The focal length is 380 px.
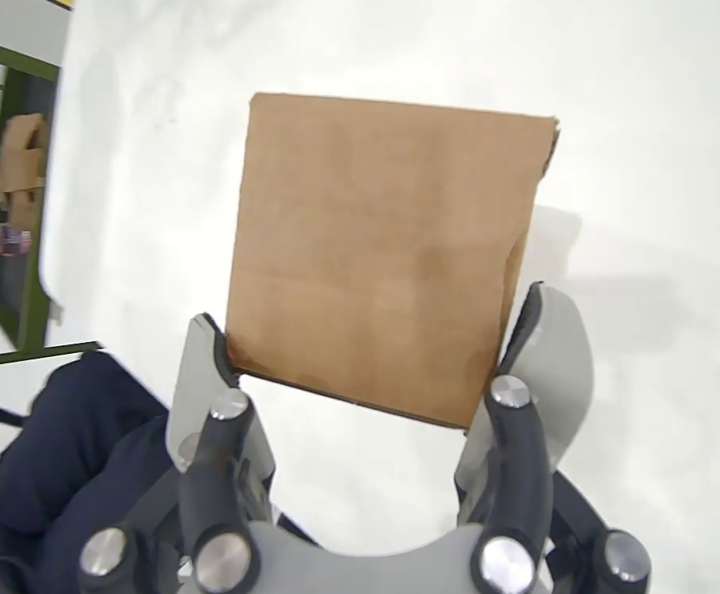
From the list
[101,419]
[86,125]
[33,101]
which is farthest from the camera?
[33,101]

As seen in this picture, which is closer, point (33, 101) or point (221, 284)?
point (221, 284)

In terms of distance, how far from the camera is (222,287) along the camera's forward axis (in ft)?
1.01

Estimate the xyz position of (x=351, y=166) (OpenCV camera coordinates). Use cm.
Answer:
(-0.3, -3.5, 9.9)

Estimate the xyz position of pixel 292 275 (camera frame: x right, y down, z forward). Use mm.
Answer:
(-19, -6, 106)

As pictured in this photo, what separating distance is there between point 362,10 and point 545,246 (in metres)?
0.18

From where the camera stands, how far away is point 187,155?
31.5 centimetres

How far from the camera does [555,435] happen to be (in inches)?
3.19

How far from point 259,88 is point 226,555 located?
0.967 ft

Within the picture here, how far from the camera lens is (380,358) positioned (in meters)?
0.10

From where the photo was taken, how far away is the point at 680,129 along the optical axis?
15.3 cm

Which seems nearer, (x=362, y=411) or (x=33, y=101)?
(x=362, y=411)

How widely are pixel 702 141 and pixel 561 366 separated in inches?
5.88

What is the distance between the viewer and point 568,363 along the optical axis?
0.08 meters

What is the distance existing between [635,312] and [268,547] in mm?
185

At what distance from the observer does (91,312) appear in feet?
1.35

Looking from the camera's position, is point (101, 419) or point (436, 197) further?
point (101, 419)

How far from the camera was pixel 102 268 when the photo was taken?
0.39 meters

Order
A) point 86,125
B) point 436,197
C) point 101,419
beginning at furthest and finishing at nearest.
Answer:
point 101,419
point 86,125
point 436,197

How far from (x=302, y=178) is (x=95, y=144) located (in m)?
0.40

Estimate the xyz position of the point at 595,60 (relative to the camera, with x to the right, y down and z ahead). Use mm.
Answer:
(113, -115, 168)

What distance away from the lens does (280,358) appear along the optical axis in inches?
4.29

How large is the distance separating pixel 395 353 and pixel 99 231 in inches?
16.20
